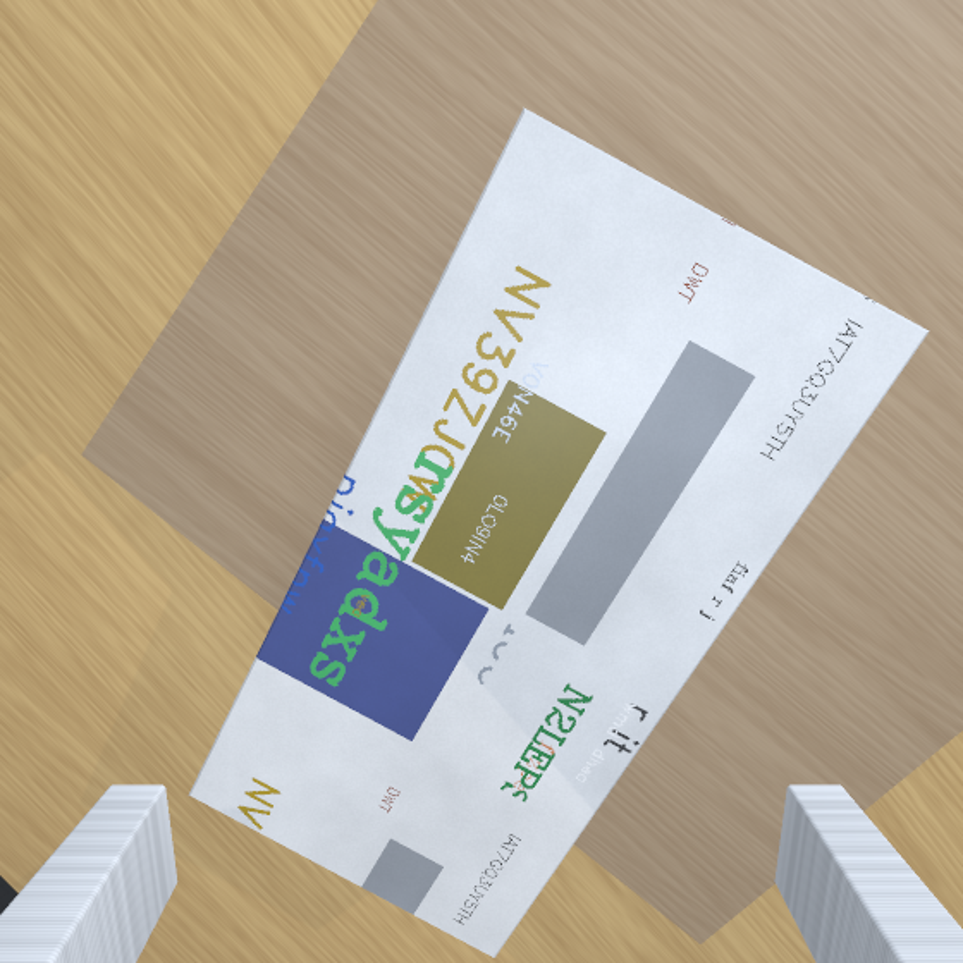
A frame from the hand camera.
<question>can u tell if the box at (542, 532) is left or right of gripper</question>
<answer>Right</answer>
<question>Along the line the hand is pointing, how far ahead of the fingertips does the box lie? Write numbers in words.</question>
<answer>One hundred fifteen millimetres</answer>
<question>From the fingertips, how would one move along the gripper's axes to arrive at the surface at (917, 76)? Write numbers in words.</question>
<answer>Right one hundred fifty-two millimetres, up one hundred forty-four millimetres, forward one hundred ninety millimetres</answer>
<question>If we only count the gripper's forward direction, how far is the surface at (24, 695) from the fingertips? Write numbers in words.</question>
<answer>Two hundred twenty-nine millimetres</answer>
